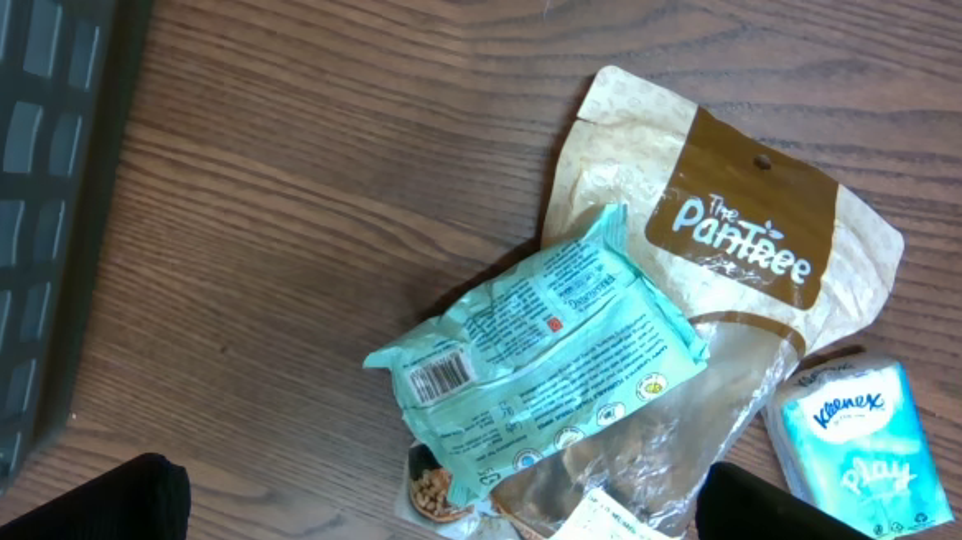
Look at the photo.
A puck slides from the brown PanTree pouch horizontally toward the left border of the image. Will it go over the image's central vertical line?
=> yes
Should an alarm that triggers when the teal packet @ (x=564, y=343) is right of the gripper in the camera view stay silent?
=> no
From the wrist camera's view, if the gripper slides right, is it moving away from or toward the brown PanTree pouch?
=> toward
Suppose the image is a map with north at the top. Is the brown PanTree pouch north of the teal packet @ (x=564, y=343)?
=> yes
